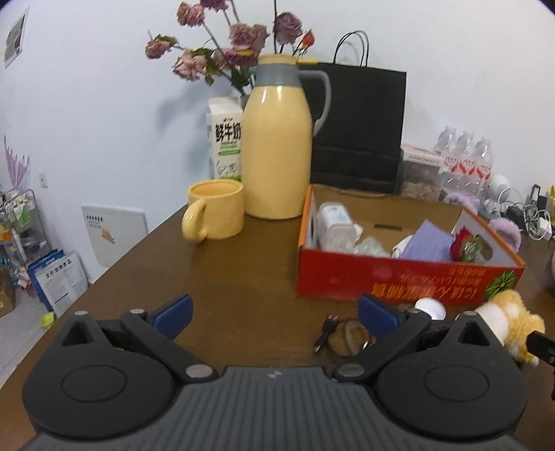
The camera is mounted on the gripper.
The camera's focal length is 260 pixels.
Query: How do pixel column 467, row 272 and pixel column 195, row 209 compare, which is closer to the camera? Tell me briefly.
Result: Pixel column 467, row 272, I think.
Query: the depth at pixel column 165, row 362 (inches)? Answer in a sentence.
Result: It's 2.4in away.
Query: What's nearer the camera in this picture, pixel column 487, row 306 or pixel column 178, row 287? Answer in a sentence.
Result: I'd say pixel column 487, row 306.
